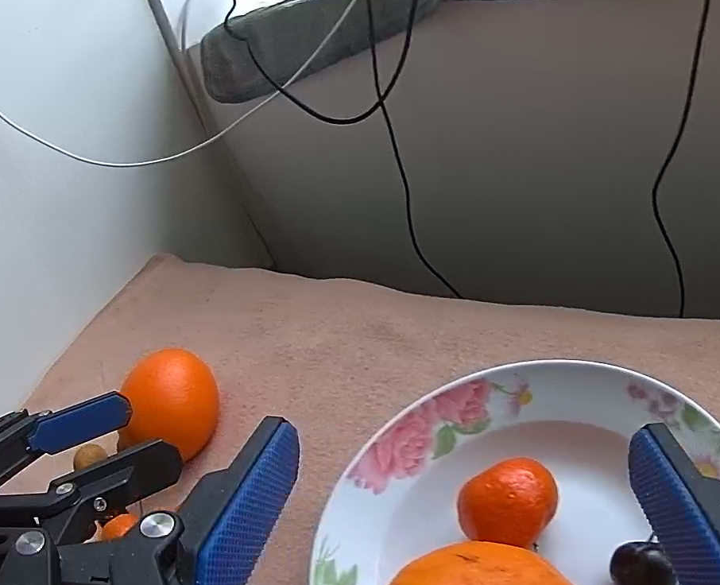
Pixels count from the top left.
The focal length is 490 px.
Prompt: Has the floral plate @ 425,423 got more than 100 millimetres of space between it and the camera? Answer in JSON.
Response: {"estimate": true}

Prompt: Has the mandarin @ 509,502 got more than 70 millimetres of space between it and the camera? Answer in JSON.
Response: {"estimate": true}

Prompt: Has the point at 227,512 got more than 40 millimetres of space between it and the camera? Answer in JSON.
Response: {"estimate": true}

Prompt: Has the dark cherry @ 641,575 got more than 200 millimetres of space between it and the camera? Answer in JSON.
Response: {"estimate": false}

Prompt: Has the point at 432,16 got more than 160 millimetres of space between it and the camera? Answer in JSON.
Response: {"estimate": true}

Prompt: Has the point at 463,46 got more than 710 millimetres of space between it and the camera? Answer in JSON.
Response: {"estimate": false}

